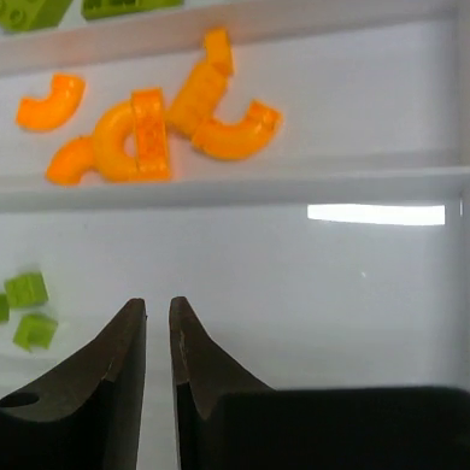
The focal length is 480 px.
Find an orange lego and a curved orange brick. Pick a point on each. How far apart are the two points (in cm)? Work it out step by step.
Orange lego: at (47, 113), depth ~ 25.7 cm
Curved orange brick: at (74, 159), depth ~ 24.7 cm
Difference across the image ~ 3.1 cm
Depth difference = 25.7 - 24.7 = 1.0 cm
Total distance = sqrt(difference across the image**2 + depth difference**2) = sqrt(3.1**2 + 1.0**2) = 3.3 cm
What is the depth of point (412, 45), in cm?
21.0
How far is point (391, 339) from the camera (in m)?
0.201
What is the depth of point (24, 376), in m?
0.254
